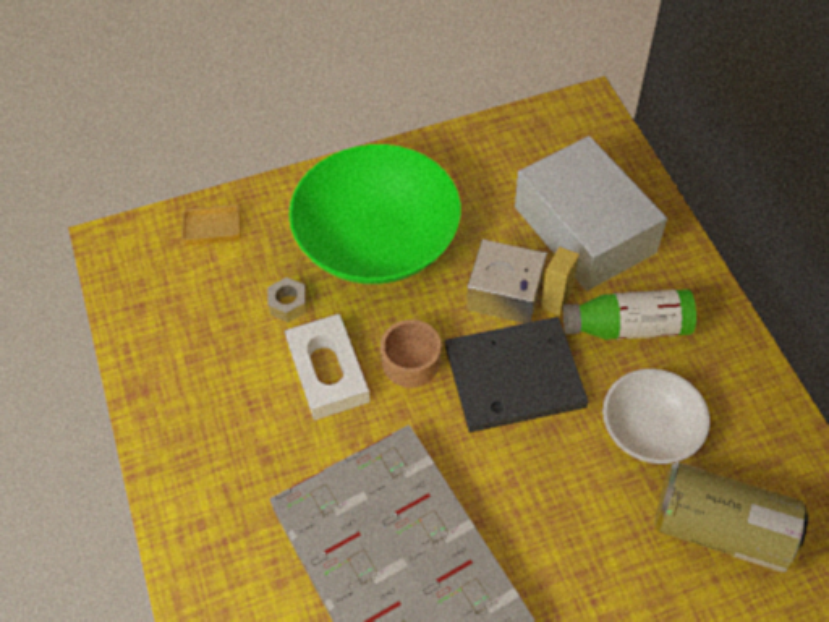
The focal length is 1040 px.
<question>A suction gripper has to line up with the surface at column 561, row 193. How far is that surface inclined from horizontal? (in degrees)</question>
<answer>0 deg</answer>
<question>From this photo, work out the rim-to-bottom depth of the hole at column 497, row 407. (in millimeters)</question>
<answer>7 mm</answer>
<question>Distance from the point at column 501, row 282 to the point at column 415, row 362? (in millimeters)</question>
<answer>121 mm</answer>
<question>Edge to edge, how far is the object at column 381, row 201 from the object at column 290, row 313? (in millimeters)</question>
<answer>26 mm</answer>
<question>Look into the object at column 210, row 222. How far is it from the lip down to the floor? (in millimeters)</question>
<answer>9 mm</answer>
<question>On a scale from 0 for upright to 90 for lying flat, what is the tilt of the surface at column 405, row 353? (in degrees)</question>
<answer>90 deg</answer>
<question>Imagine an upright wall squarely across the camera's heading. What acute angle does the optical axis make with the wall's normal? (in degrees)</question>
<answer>57 deg</answer>
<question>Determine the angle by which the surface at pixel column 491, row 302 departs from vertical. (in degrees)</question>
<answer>0 deg</answer>
